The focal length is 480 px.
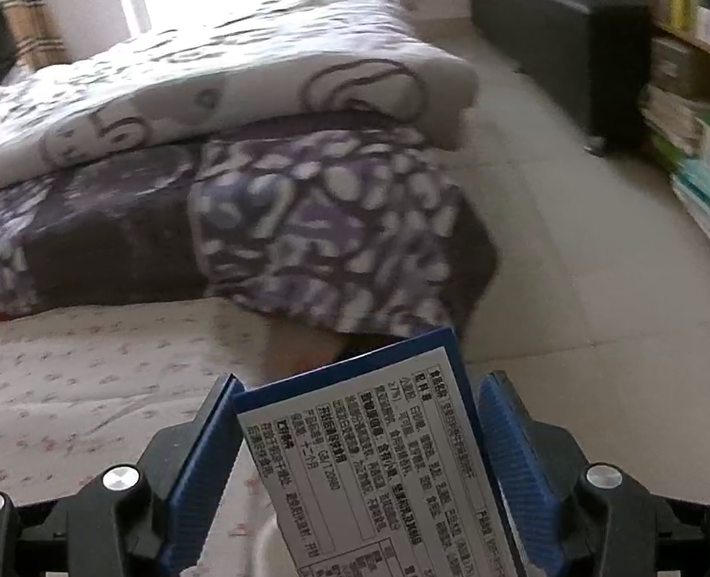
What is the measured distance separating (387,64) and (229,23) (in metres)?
0.955

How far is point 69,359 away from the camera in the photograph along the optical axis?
1.447ft

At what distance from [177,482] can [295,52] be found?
0.569 meters

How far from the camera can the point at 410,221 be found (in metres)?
0.483

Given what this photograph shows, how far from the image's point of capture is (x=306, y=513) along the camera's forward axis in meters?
0.098

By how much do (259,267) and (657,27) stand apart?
3.222ft

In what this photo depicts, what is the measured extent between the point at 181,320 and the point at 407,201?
260 millimetres

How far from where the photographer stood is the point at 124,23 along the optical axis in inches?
84.08

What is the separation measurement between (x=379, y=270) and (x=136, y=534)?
1.400 ft

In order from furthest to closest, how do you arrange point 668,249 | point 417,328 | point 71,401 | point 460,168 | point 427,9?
point 427,9 > point 460,168 > point 668,249 > point 417,328 > point 71,401

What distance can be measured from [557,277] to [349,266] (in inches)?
18.71

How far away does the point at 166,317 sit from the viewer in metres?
0.477

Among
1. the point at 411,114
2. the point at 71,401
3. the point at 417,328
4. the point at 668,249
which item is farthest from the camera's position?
the point at 668,249

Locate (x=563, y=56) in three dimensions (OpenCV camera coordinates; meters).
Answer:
(0.531, -0.588, 1.049)

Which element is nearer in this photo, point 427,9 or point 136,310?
point 136,310

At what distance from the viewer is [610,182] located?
0.978 metres

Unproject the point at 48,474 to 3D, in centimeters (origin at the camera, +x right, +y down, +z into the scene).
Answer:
(-26.7, 16.6, 33.9)

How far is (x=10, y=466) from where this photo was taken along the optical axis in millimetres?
346

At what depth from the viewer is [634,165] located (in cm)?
101.3

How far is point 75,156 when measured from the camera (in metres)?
0.608

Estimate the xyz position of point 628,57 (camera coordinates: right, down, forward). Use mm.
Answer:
(605, -504, 856)

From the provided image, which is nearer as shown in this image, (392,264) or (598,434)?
(392,264)

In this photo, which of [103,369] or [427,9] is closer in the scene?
[103,369]
